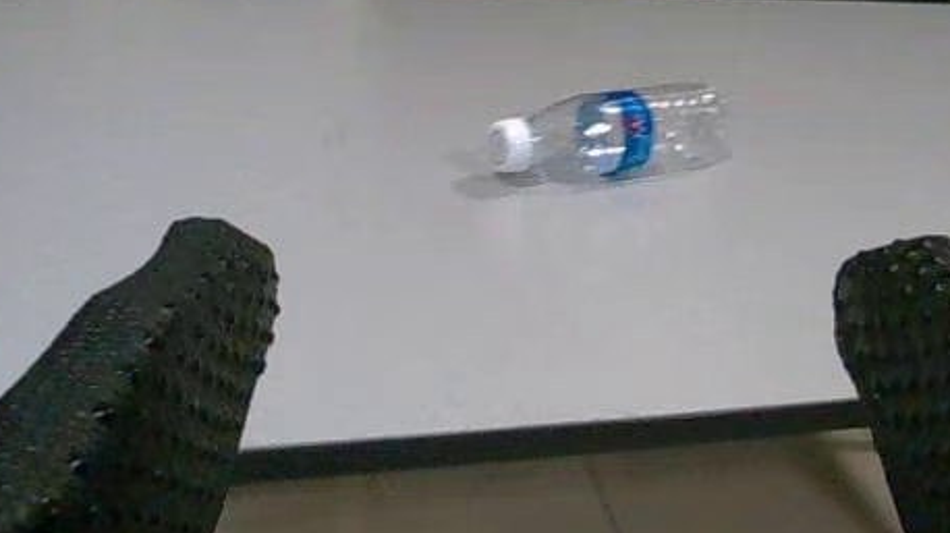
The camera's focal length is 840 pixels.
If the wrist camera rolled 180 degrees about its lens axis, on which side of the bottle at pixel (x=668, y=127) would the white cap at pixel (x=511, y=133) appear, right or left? right
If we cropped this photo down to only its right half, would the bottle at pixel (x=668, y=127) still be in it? yes
